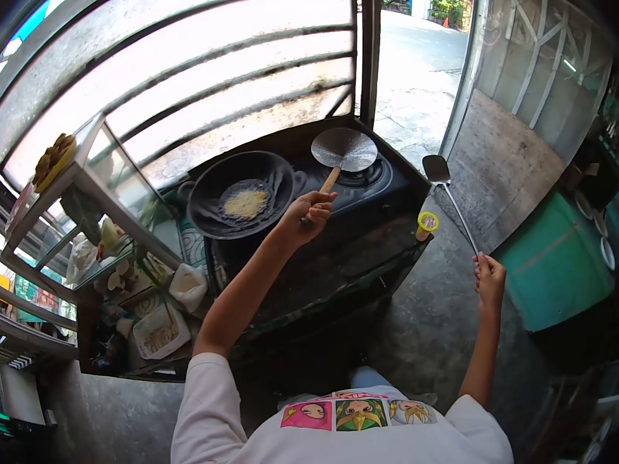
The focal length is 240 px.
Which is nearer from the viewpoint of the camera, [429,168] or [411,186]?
[429,168]

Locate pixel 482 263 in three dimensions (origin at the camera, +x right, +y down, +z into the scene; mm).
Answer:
(331, 57, 366)

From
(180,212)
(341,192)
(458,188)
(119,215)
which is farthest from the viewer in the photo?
(458,188)

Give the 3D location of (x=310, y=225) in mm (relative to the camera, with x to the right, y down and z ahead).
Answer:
(1, -10, 382)

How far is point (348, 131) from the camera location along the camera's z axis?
62.8 cm

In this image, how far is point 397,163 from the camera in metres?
0.858

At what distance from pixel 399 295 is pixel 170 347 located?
1.321 m

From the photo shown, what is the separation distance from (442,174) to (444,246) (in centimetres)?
125.4

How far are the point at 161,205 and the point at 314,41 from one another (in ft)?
2.650

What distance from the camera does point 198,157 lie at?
801mm

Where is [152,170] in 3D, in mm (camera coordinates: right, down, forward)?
(-573, -229, 714)

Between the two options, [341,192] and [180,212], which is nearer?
[180,212]

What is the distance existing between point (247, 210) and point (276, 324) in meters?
0.380

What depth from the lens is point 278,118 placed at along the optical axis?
2.656 feet

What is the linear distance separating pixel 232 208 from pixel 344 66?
674 mm

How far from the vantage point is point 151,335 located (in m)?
0.652

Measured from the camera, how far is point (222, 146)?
0.803m

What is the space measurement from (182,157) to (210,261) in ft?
1.328

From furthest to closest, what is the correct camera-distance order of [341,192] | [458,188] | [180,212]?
[458,188], [341,192], [180,212]

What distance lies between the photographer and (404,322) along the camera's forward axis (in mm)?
1359

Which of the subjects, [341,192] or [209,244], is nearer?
[209,244]

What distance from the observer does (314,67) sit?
0.698m

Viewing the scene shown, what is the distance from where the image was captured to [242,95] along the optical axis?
2.222ft
